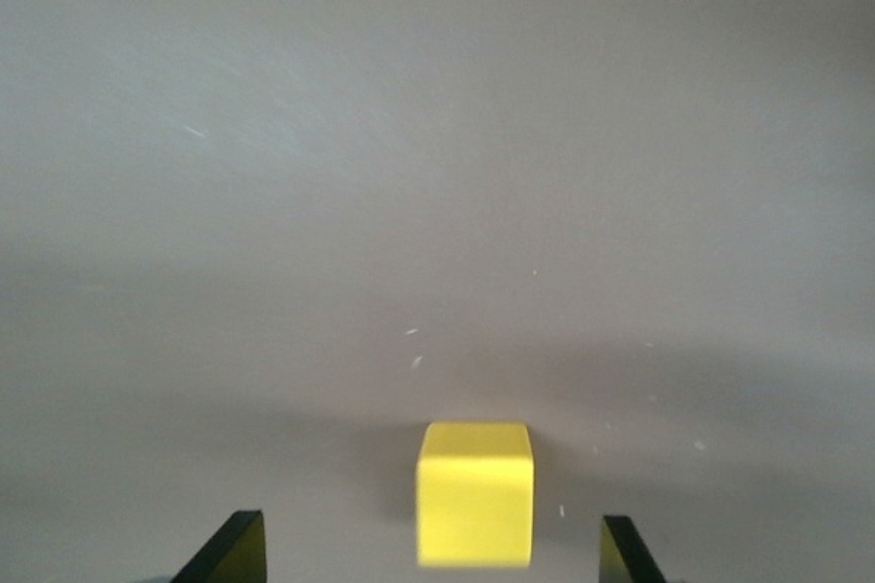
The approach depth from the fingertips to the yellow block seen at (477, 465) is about 7.1 cm.
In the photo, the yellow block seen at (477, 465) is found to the right of the gripper.
